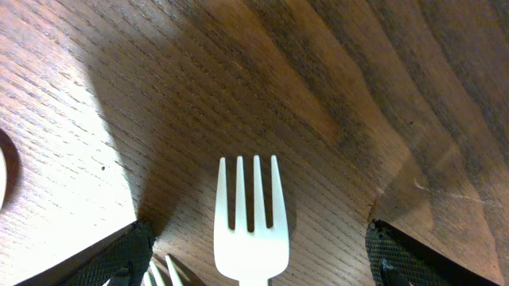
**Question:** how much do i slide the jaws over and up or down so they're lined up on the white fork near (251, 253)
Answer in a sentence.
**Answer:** Pointing the fingers straight at the white fork near (251, 253) calls for a shift of 0.1 cm to the left and 0.4 cm down.

